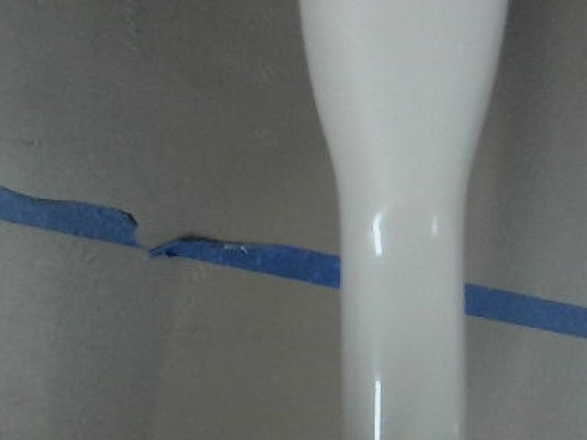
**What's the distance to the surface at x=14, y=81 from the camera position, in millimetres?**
Around 197 millimetres.

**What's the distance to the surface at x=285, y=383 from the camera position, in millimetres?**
Around 218 millimetres.

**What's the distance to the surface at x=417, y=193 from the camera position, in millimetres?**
Around 137 millimetres.

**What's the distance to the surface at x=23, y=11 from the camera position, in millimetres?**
Around 193 millimetres.

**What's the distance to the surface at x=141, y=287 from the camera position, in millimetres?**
Around 211 millimetres.

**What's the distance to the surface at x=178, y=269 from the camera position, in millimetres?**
Around 210 millimetres.

